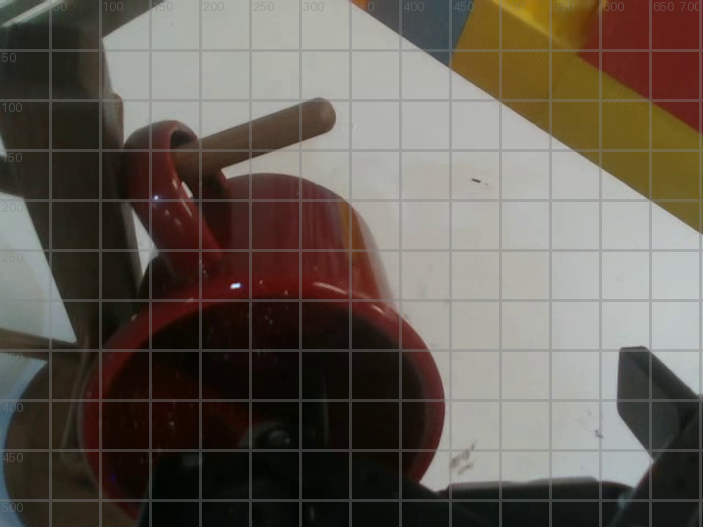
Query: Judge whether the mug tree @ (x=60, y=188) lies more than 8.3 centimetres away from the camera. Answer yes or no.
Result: yes
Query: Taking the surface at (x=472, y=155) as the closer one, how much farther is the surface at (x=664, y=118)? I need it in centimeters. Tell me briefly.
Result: About 26.7 centimetres further away.
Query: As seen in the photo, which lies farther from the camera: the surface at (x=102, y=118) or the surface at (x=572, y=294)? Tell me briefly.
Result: The surface at (x=572, y=294), by depth.
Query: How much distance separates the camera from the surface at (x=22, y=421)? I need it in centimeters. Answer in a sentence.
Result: I'd estimate 38.8 centimetres.
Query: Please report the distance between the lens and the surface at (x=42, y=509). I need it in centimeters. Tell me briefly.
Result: About 37.1 centimetres from the camera.
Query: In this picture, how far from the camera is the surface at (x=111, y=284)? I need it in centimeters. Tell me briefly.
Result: Depth: 22.1 centimetres.
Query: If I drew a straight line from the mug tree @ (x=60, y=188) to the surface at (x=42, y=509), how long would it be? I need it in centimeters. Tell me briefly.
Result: Best guess: 26.5 centimetres.
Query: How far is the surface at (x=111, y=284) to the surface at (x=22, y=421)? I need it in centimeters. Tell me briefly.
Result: ~21.8 centimetres
